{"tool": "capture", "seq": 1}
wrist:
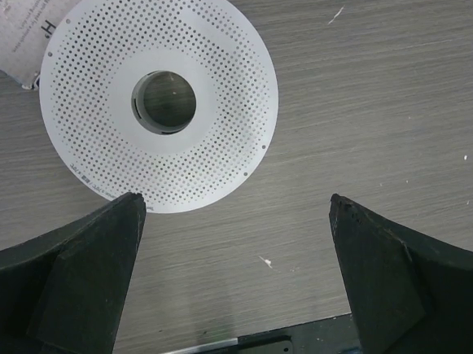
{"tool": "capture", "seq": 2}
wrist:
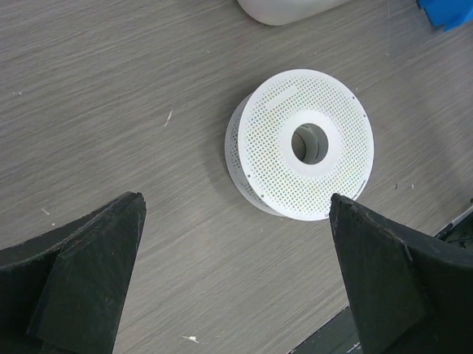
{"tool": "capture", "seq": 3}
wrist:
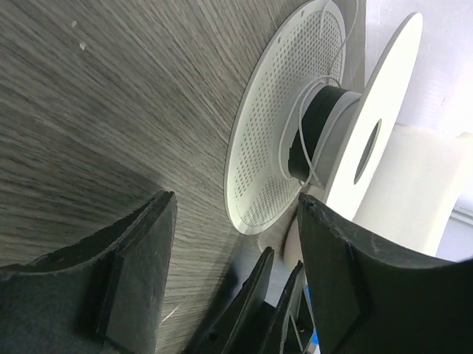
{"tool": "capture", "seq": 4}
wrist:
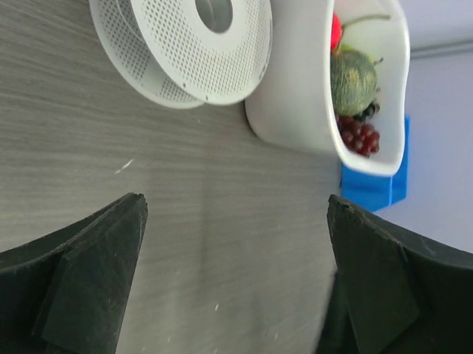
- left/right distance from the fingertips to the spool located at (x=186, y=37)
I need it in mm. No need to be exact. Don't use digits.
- Forty-seven millimetres left
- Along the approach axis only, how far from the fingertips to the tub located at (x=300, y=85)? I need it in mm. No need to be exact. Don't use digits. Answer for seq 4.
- Two hundred twenty-five millimetres
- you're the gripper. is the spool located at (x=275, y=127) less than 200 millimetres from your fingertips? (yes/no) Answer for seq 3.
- Yes
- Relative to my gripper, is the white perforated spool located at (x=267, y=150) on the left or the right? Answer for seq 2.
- Right
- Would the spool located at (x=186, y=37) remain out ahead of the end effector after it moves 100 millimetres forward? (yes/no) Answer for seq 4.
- Yes
